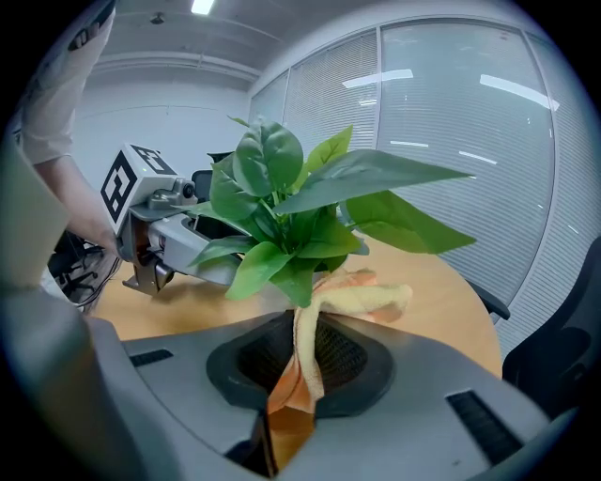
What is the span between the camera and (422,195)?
0.62 metres

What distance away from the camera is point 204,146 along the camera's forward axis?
5.869ft

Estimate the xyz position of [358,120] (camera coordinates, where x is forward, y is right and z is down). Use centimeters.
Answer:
(77.6, 38.0, -81.5)

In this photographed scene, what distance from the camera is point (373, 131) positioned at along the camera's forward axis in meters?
0.73

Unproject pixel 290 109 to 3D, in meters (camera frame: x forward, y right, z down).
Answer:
(1.201, -0.131, -1.380)

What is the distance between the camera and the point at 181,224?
11.2 cm

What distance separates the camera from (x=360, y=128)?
0.78 meters

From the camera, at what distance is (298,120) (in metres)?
1.16

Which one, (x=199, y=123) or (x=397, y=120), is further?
(x=199, y=123)

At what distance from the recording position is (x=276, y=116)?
137.9cm

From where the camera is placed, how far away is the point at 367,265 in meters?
0.33

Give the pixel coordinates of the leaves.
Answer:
(282,217)

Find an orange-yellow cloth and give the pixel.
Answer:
(362,299)

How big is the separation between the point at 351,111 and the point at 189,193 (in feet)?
3.87

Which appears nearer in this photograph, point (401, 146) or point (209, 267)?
point (209, 267)

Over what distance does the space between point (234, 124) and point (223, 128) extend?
7.34 inches

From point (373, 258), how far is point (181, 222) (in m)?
0.40

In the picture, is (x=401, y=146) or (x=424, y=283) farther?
(x=401, y=146)

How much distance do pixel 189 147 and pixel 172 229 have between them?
2.76 m
